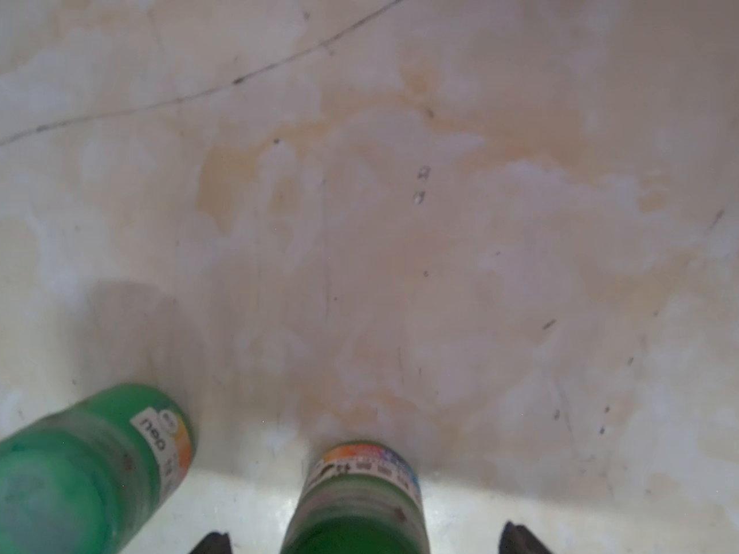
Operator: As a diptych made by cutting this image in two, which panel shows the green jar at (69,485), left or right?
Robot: left
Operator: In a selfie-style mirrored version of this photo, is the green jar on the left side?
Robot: no
